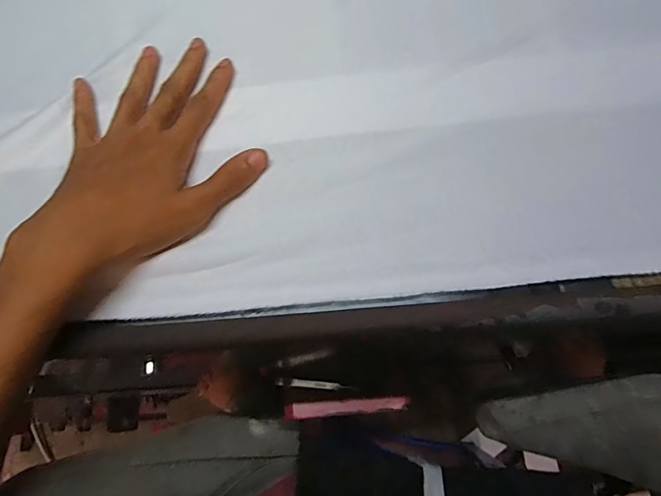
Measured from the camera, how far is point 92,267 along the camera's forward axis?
0.786 feet

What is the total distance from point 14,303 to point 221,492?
28.7 cm

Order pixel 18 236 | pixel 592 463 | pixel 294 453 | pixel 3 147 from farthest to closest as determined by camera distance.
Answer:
pixel 294 453 → pixel 592 463 → pixel 3 147 → pixel 18 236

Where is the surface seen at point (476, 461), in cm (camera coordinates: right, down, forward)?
(18.4, 27.3, 57.7)

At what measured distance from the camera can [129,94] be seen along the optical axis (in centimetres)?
31.2

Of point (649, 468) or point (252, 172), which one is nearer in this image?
point (252, 172)

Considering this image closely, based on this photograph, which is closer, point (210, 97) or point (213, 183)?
point (213, 183)

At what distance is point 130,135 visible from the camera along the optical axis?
0.945ft

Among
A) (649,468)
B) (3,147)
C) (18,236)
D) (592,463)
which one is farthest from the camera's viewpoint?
(592,463)

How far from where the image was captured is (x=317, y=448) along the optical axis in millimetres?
616

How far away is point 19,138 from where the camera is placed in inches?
12.60

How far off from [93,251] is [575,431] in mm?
520

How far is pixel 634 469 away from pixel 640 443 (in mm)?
35

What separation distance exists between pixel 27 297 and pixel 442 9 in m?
0.684

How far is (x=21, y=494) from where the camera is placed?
10.69 inches

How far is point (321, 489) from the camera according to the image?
596mm

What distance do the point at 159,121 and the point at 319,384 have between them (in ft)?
1.129

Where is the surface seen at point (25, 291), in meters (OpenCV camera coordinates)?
(-0.159, 0.023, 0.225)

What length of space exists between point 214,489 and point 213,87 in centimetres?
35.1

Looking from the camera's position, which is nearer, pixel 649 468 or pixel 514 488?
pixel 649 468

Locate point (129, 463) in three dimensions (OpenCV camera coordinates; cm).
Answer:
(-16.2, 17.4, 34.9)

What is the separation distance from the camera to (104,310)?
0.272 metres

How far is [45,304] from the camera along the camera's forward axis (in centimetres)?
22.2
